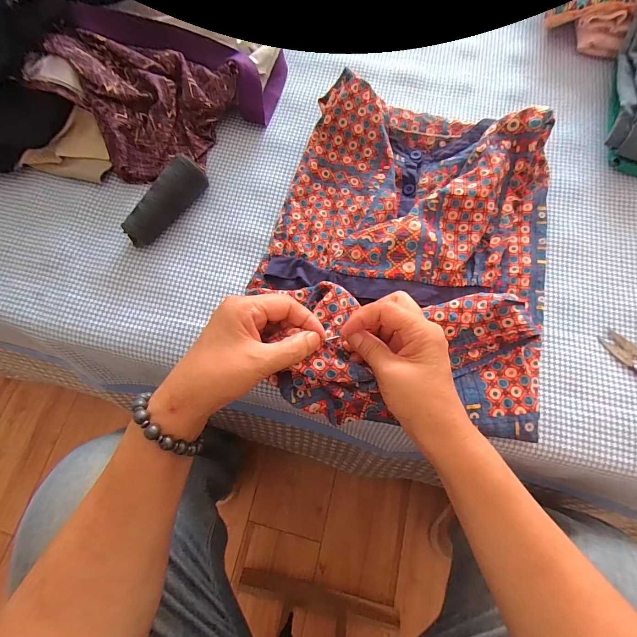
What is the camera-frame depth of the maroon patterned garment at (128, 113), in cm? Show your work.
Edge pixels: (25, 64), (228, 113)
Real size across the view ≈ 23.5 cm
Size in the image = sqrt((228 - 25)^2 + (113 - 64)^2) = 209 px
Focal length ≈ 340 px
Depth = focal length * real size / size in the image = 340 * 23.5 / 209 = 38.2 cm
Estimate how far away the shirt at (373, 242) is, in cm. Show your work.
Edge pixels: (346, 68), (346, 423)
Real size across the view ≈ 35.4 cm
Size in the image = 423 - 68 = 355 px
Depth = focal length * real size / size in the image = 340 * 35.4 / 355 = 33.9 cm
